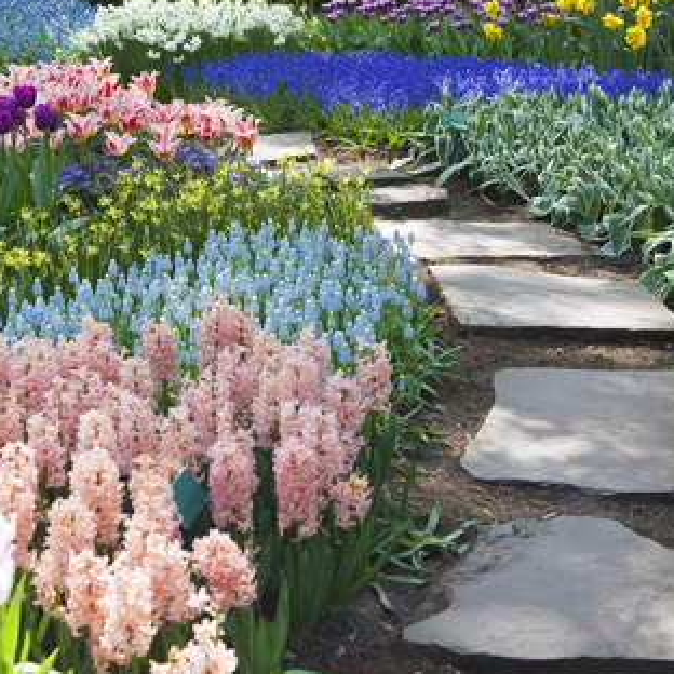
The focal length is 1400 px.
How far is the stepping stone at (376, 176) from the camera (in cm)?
647.9
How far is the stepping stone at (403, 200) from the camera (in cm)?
606.6
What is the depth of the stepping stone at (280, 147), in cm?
700.8
